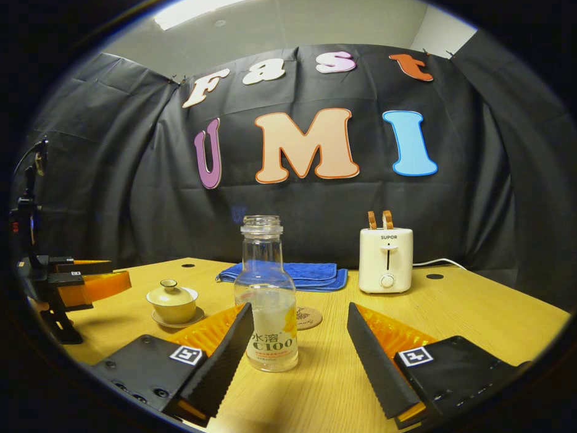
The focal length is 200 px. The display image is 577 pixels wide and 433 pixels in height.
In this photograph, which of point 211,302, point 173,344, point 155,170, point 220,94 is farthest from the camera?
point 155,170

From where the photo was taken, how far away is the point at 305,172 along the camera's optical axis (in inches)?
26.31

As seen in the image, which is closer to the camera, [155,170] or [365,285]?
[365,285]

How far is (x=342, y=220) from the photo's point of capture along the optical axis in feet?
2.064

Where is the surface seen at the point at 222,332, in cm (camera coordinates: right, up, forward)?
(-4.3, -7.9, 9.7)

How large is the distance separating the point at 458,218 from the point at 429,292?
0.335 metres

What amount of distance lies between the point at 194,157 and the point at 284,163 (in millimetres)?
511

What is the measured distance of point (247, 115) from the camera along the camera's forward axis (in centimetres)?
75.7

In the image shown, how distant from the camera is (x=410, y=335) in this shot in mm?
79

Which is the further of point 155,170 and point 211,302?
point 155,170

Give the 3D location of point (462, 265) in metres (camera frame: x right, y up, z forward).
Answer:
(0.594, -0.188, 0.462)

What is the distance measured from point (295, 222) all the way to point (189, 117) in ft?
3.128

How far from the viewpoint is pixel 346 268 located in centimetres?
63.3

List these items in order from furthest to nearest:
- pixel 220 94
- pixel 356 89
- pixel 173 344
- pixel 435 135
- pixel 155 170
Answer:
1. pixel 155 170
2. pixel 220 94
3. pixel 356 89
4. pixel 435 135
5. pixel 173 344

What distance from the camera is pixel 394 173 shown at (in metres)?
0.556

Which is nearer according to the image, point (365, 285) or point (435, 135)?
point (365, 285)

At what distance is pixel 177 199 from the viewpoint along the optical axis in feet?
3.061

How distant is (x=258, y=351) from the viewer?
0.151m

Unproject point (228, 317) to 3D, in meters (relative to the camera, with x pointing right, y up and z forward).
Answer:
(-0.044, -0.079, 0.116)

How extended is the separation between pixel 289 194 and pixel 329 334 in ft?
1.772

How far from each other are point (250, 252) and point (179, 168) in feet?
3.266

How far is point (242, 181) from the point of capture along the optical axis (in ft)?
2.525

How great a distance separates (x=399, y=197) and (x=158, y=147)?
133.7cm
